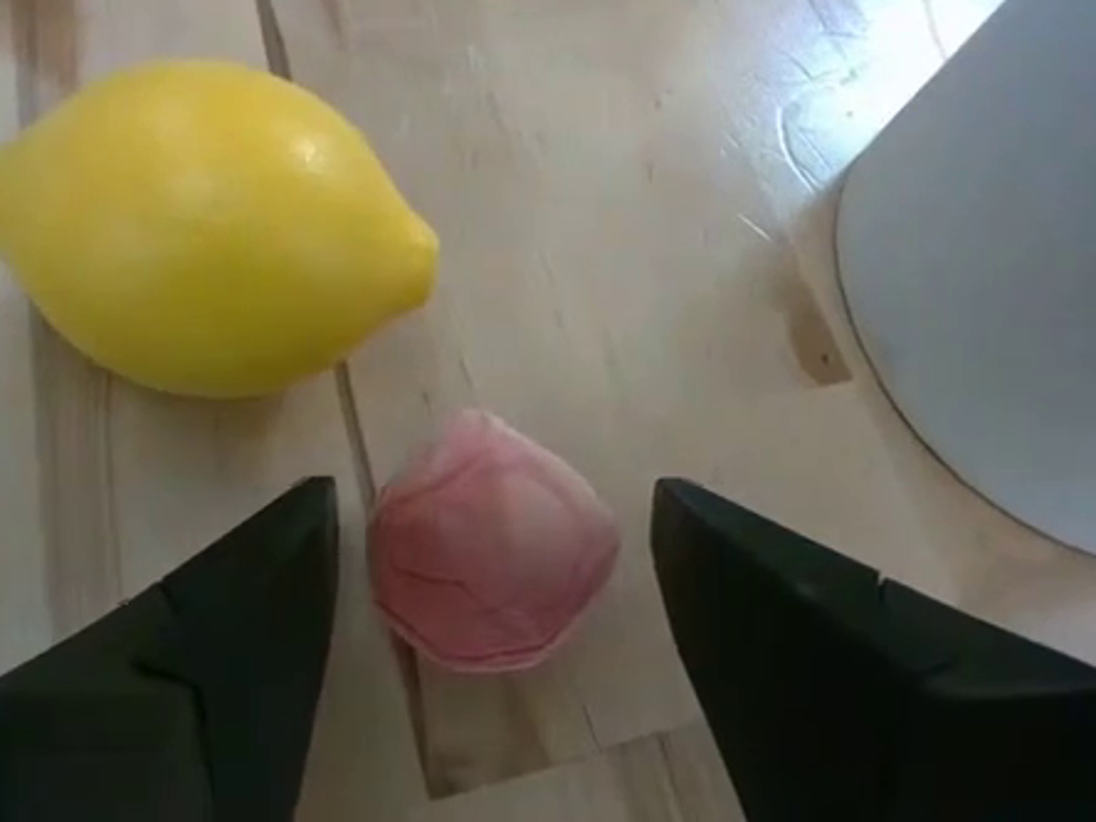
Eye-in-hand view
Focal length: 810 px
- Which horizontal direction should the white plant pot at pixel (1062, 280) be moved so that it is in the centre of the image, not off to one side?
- left
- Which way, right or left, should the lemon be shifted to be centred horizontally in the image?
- right
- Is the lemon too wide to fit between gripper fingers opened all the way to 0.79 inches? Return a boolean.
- true
